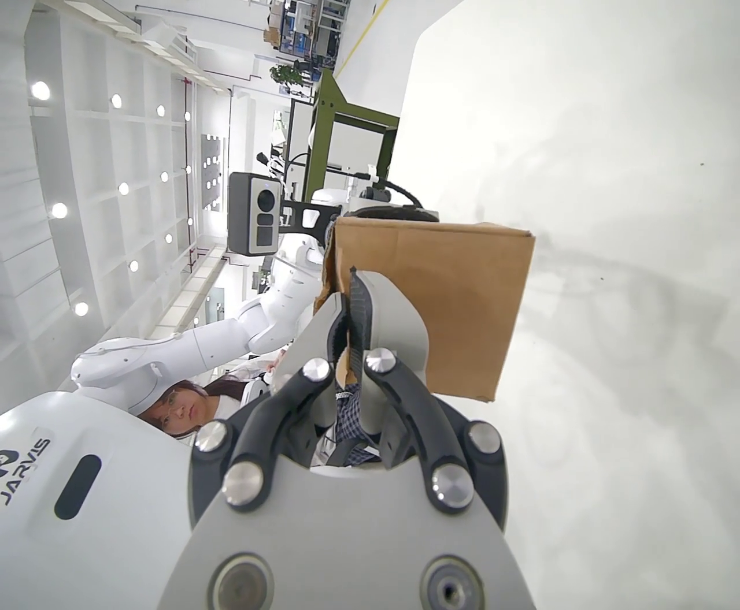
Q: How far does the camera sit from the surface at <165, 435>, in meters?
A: Roughly 0.382 m from the viewpoint.
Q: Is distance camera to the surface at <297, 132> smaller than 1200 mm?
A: No
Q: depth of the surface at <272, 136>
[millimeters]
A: Approximately 5741 mm.
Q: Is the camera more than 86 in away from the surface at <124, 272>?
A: Yes
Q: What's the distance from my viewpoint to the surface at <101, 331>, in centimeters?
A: About 427.6 cm.
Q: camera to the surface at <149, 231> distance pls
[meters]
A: Its depth is about 5.194 m.
